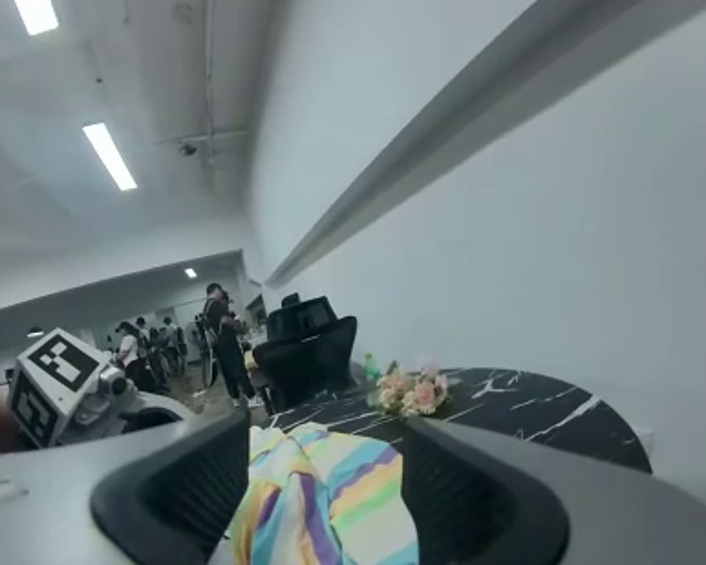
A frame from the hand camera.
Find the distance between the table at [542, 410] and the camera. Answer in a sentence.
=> From where the picture was taken, the table at [542, 410] is about 0.40 m away.
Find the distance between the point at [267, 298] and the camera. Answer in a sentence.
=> From where the picture was taken, the point at [267, 298] is about 4.33 m away.
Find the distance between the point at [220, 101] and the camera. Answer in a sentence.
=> From where the picture was taken, the point at [220, 101] is about 2.25 m away.
